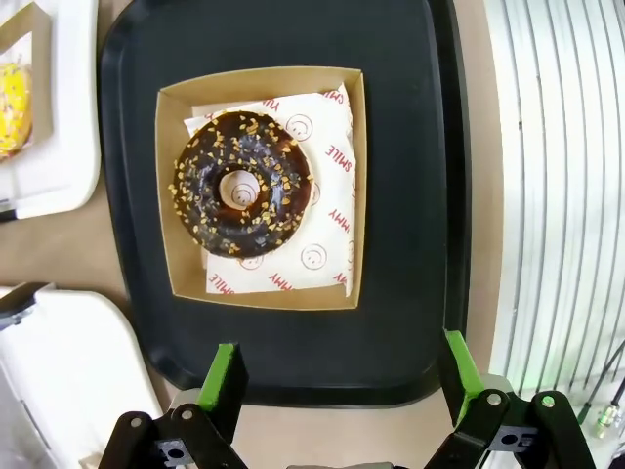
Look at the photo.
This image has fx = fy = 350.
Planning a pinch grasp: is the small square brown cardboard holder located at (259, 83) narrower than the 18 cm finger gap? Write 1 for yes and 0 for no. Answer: 1
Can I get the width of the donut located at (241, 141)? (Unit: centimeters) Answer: It's about 9.1 cm across.
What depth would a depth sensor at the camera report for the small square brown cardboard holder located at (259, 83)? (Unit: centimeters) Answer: 20.8 cm or so.
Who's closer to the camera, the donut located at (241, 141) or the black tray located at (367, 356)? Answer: The donut, by the look of it.
